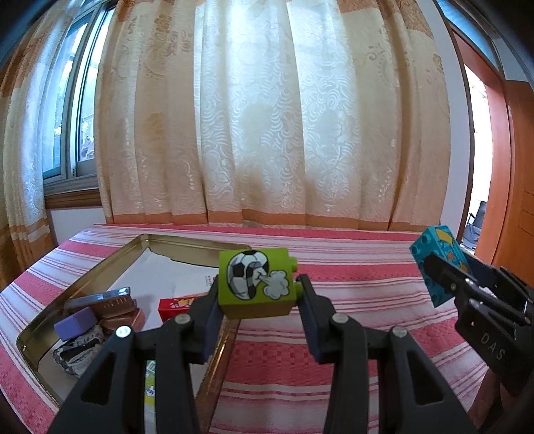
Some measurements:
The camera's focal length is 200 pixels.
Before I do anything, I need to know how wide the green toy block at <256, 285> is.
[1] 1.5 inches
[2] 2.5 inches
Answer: [1]
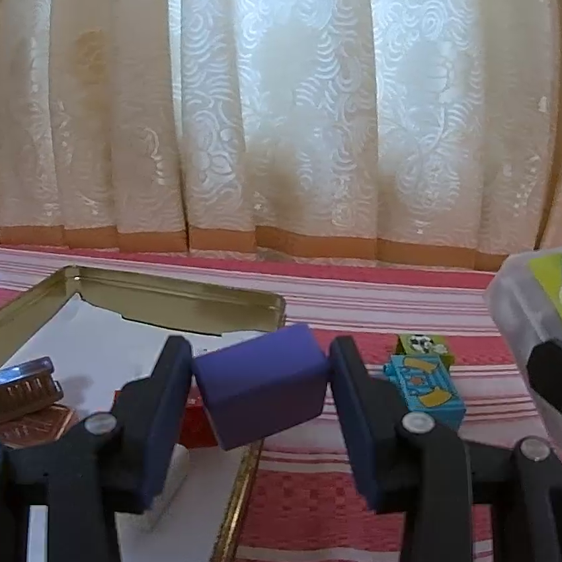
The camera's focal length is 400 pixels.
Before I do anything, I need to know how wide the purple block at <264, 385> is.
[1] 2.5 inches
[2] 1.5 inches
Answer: [2]
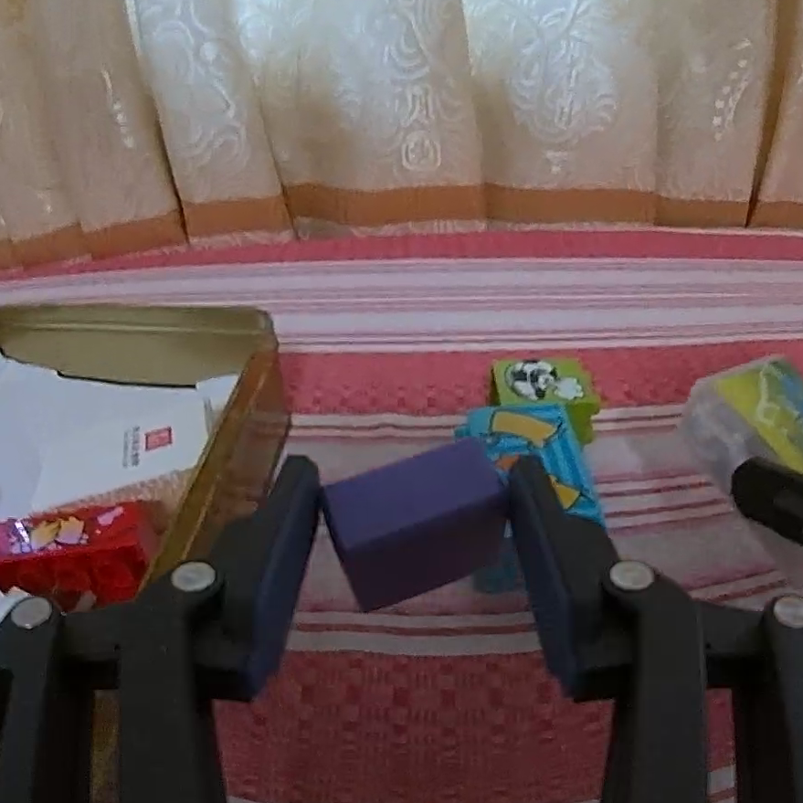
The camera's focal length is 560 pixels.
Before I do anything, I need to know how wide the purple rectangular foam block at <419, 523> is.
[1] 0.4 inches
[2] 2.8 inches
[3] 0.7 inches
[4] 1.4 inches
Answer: [4]
